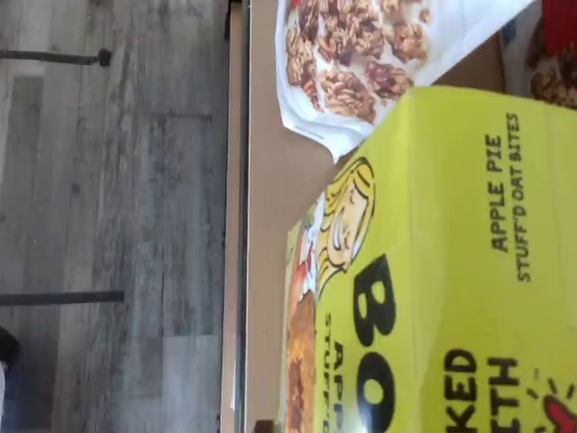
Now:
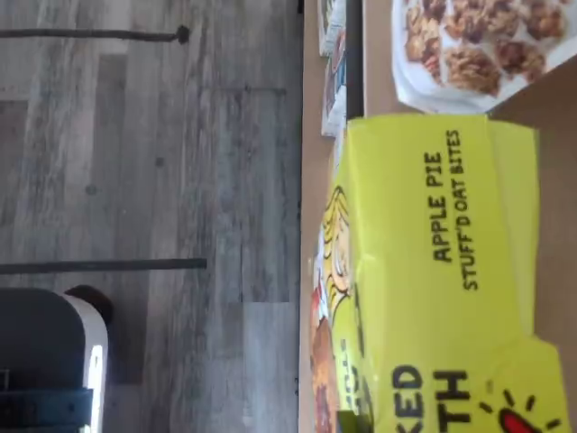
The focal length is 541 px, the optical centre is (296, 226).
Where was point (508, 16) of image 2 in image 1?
[374, 36]
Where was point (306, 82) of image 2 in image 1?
[232, 109]
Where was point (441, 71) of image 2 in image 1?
[318, 96]
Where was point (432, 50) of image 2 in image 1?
[308, 73]
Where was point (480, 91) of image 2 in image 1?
[358, 117]
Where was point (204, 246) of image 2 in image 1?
[122, 278]
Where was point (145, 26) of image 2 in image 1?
[64, 48]
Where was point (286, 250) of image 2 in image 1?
[210, 280]
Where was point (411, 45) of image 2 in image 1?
[290, 68]
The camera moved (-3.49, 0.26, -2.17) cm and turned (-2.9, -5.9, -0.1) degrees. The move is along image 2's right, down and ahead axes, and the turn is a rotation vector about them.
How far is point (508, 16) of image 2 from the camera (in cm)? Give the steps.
In image 1: (374, 36)
Lens distortion: small
With the camera's turn undone = (374, 36) rotated by (2.9, 5.9, 0.1) degrees = (434, 0)
Parallax in x = 434 - 508 = -74 px
Pixels from centre = 434 - 296 = 138 px
Depth = (focal length * move right - pixels from centre * move ahead) / parallax = (541 * (-3.49) - 138 * (-2.17)) / (-74) = (-1888.09 - (-299.46)) / (-74) = -1588.63 / (-74) = 21.5 cm
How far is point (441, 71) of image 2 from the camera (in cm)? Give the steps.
In image 1: (318, 96)
Lens distortion: small
With the camera's turn undone = (318, 96) rotated by (2.9, 5.9, 0.1) degrees = (375, 65)
Parallax in x = 375 - 441 = -66 px
Pixels from centre = 375 - 296 = 79 px
Depth = (focal length * move right - pixels from centre * move ahead) / parallax = (541 * (-3.49) - 79 * (-2.17)) / (-66) = (-1888.09 - (-171.43)) / (-66) = -1716.66 / (-66) = 26.0 cm
